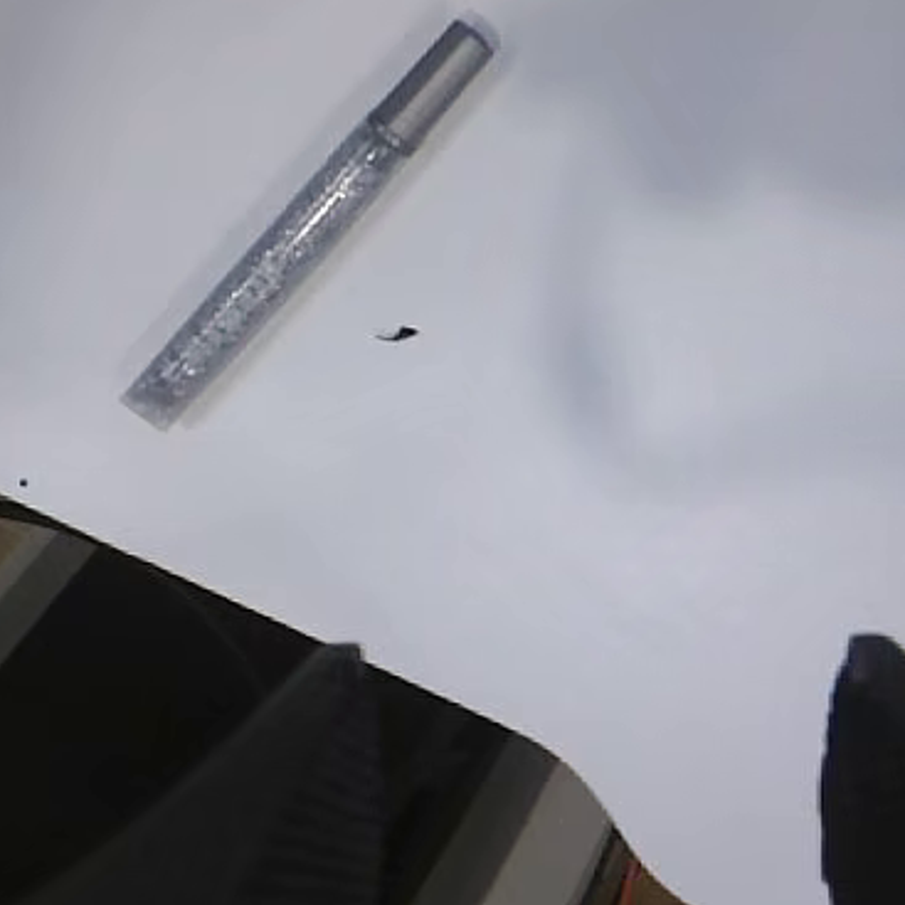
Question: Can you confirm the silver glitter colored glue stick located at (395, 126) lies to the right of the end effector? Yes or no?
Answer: No

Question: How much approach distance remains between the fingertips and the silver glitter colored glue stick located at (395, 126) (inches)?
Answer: Approx. 7.6 in

